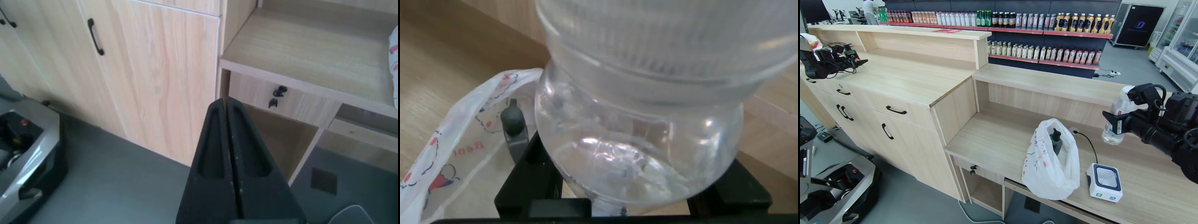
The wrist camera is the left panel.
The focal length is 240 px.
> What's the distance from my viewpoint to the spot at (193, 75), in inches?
26.4 inches.
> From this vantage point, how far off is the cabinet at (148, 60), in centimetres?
69.8 centimetres.
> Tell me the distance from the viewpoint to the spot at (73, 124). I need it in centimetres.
118.3 centimetres.
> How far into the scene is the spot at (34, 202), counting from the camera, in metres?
0.888 metres.
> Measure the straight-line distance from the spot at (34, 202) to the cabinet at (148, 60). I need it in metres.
0.680 metres.
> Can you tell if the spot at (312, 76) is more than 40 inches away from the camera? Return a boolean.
False
